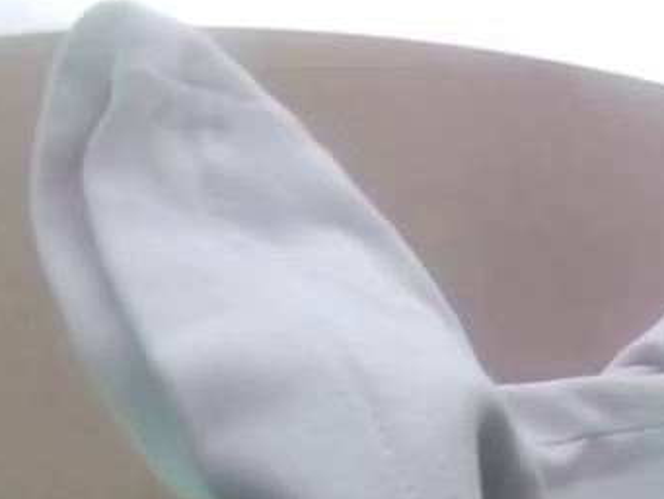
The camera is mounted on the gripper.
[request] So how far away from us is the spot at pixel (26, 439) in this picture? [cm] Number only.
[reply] 23.4
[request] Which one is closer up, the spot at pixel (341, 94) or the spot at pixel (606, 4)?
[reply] spot at pixel (341, 94)
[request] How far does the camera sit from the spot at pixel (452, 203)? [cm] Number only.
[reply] 33.0
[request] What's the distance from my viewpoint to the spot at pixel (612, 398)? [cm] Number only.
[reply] 28.0
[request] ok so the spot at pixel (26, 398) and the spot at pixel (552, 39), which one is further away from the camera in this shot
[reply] spot at pixel (552, 39)
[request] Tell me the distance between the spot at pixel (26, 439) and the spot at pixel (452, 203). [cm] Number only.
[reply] 22.3
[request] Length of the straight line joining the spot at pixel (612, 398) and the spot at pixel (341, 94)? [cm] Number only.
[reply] 20.0
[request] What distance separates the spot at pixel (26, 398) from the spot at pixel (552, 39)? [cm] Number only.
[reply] 64.4
